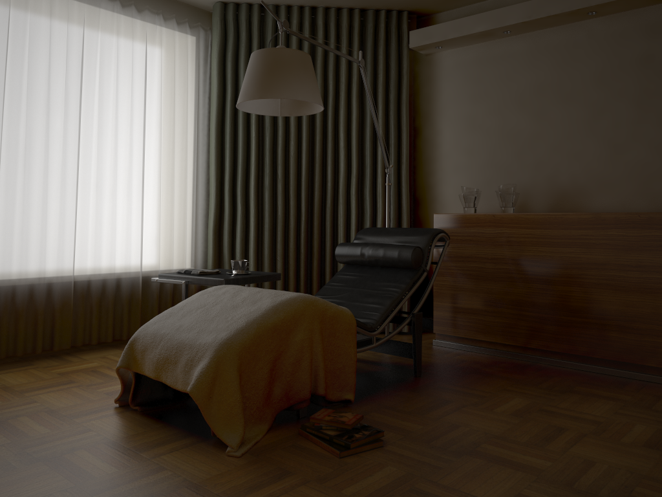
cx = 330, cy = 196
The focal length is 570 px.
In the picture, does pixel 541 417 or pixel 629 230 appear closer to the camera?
pixel 541 417

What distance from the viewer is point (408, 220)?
14.2 feet

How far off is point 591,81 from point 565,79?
0.55 ft

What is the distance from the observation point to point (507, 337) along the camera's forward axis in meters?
3.54

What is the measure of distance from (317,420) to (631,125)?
268cm

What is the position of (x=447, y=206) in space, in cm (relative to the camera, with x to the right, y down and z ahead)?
(89, 7, 436)

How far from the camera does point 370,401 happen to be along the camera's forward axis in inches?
104

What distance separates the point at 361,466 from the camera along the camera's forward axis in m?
1.93

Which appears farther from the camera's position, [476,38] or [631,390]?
[476,38]

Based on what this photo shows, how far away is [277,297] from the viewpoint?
2.45 m

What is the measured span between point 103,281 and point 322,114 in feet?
6.41

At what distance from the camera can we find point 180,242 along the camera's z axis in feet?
13.6

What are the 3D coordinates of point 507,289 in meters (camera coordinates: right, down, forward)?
(1.10, 0.58, 3.56)

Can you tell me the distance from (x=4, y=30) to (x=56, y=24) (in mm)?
336

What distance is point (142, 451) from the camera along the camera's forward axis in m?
2.04

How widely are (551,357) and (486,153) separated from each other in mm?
1495

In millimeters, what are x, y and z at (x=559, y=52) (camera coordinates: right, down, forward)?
(1538, -970, 3842)

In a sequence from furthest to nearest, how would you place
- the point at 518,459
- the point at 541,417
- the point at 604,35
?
the point at 604,35 > the point at 541,417 > the point at 518,459

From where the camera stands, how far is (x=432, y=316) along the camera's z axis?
4.40 metres

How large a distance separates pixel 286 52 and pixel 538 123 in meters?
2.00

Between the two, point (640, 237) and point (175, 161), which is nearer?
point (640, 237)

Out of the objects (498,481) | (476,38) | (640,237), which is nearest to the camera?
(498,481)

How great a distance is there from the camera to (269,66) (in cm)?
277
